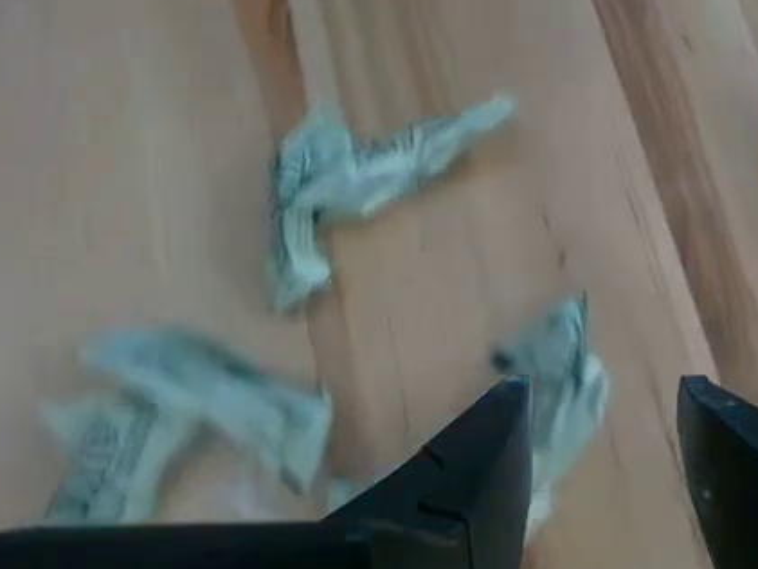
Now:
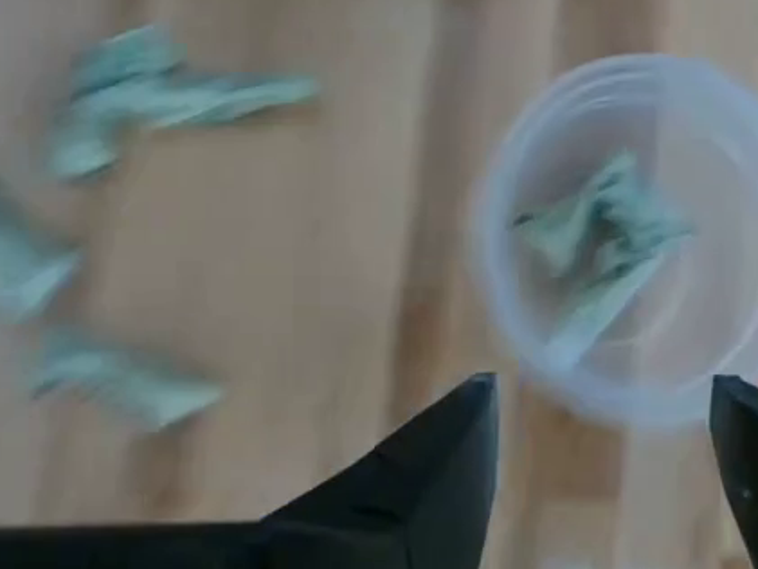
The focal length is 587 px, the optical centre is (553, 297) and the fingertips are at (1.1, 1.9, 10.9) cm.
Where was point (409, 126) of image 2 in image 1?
[618, 107]
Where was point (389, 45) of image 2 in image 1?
[560, 33]
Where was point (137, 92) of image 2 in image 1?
[335, 178]
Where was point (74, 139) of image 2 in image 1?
[288, 259]
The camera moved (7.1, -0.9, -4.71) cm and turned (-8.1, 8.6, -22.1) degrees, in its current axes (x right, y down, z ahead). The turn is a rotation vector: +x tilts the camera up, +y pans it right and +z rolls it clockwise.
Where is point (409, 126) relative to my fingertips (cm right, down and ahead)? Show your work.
Match in image 1: (618, 107)
Lens distortion: small
Corrected for the turn = (618, 107) rotated by (8.1, -8.6, 22.1) degrees = (618, 40)
Shift in x = 618 - 409 = 209 px
Pixels from centre = 618 - 553 = 65 px
Depth = (focal length * move right - pixels from centre * move ahead) / shift = (587 * 7.1 - 65 * (-4.71)) / 209 = (4167.7 - (-306.15)) / 209 = 4473.85 / 209 = 21.4 cm
Right of the camera = (x - centre x) * depth / focal length = (409 - 553) * 21.4 / 587 = -5.2 cm
Down from the camera = (y - centre y) * depth / focal length = (126 - 297) * 21.4 / 587 = -6.2 cm
From the fingertips = (right, down, depth) - fingertips = (-5.2, -6.2, 21.4) - (1.1, 1.9, 10.9) = (-6.3, -8.1, 10.5) cm
Would the fingertips close on that exact spot? no
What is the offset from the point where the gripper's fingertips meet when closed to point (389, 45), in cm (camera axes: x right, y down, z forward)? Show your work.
Match in image 1: (560, 33)
Lens distortion: small
Corrected for the turn = (560, 33) rotated by (8.1, -8.6, 22.1) degrees = (594, -64)
Shift in x = 594 - 389 = 205 px
Pixels from centre = 594 - 553 = 41 px
Depth = (focal length * move right - pixels from centre * move ahead) / shift = (587 * 7.1 - 41 * (-4.71)) / 205 = (4167.7 - (-193.11)) / 205 = 4360.81 / 205 = 21.3 cm
Right of the camera = (x - centre x) * depth / focal length = (389 - 553) * 21.3 / 587 = -6.0 cm
Down from the camera = (y - centre y) * depth / focal length = (45 - 297) * 21.3 / 587 = -9.1 cm
From the fingertips = (right, down, depth) - fingertips = (-6.0, -9.1, 21.3) - (1.1, 1.9, 10.9) = (-7.1, -11.0, 10.4) cm
Would the fingertips close on that exact spot? no
